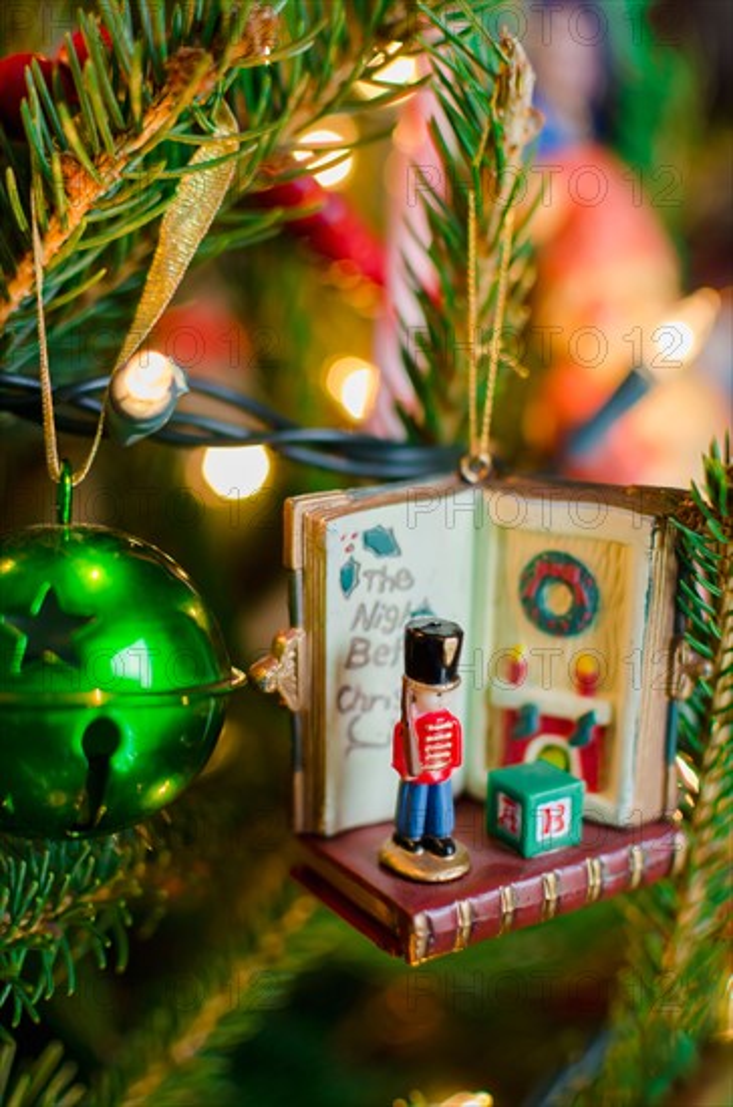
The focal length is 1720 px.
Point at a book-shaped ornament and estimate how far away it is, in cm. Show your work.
Position in the image: (516, 665)
Edge pixels: (295, 765), (673, 560)
Span in pixels = √((673 − 295)² + (765 − 560)²) = 430 px
True span ≈ 7.9 cm
Depth = focal length × true span ÷ span in pixels = 1720 × 7.9 ÷ 430 = 31.6 cm
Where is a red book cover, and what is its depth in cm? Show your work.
Position in the image: (484, 888)
Edge pixels: (319, 896), (681, 860)
Span in pixels = √((681 − 319)² + (896 − 860)²) = 364 px
True span ≈ 6.3 cm
Depth = focal length × true span ÷ span in pixels = 1720 × 6.3 ÷ 364 = 29.8 cm
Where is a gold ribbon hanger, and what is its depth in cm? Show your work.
Position in the image: (160, 274)
Edge pixels: (47, 463), (236, 121)
Span in pixels = √((236 − 47)² + (463 − 121)²) = 391 px
True span ≈ 6.2 cm
Depth = focal length × true span ÷ span in pixels = 1720 × 6.2 ÷ 391 = 27.3 cm
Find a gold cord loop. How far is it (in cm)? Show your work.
Position in the image: (484, 437)
Edge pixels: (474, 192), (474, 484)
Span in pixels = 484 − 192 = 292 px
True span ≈ 5.4 cm
Depth = focal length × true span ÷ span in pixels = 1720 × 5.4 ÷ 292 = 31.8 cm
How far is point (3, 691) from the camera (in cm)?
25.4
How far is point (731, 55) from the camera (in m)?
0.44
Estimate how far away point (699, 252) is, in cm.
42.0
